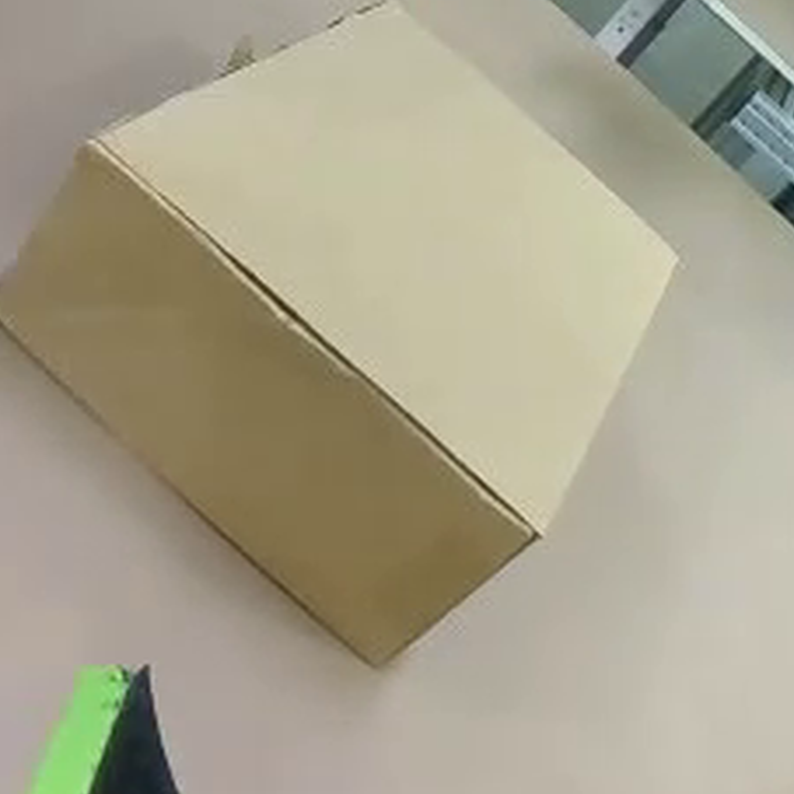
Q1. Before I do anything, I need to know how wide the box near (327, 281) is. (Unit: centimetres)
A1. 17.5cm

